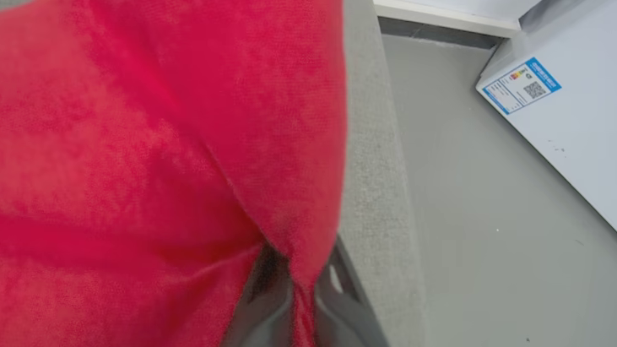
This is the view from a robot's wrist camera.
What distance separates the spot at pixel (552,117) from the camera in m? Return JSON. -> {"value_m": 0.680}
What distance separates the spot at pixel (151,238) from the camera in m? Return JSON. -> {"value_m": 0.120}
What distance separates the spot at pixel (427,13) from the camera in m? Return JSON. -> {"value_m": 0.626}
What distance separates the spot at pixel (560,270) from the camera in m? Return JSON. -> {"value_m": 0.648}
What distance separates the spot at pixel (557,254) from the camera in m? Return JSON. -> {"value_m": 0.660}
What distance separates the spot at pixel (217,230) from the camera in m? Return JSON. -> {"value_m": 0.121}
